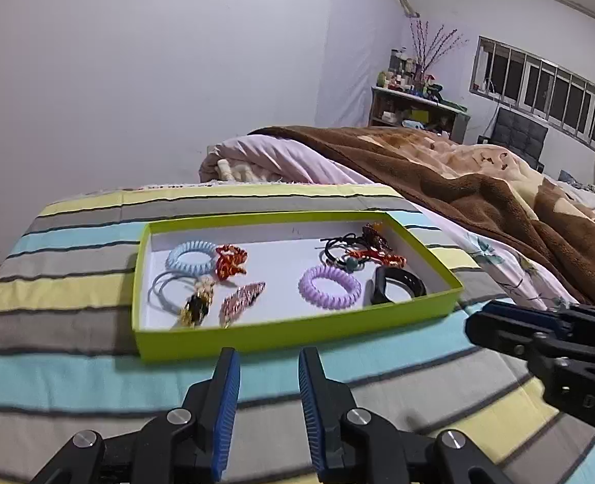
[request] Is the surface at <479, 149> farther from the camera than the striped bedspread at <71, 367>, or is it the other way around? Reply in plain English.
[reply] Ranking the surface at <479, 149> and the striped bedspread at <71, 367> by depth, the farther comes out as the surface at <479, 149>.
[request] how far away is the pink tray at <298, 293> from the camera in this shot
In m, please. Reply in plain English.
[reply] The camera can't see the pink tray from here.
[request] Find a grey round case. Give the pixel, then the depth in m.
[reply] I can't spot any grey round case.
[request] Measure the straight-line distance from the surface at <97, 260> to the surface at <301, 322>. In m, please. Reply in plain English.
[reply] The straight-line distance between the surface at <97, 260> and the surface at <301, 322> is 0.223 metres.
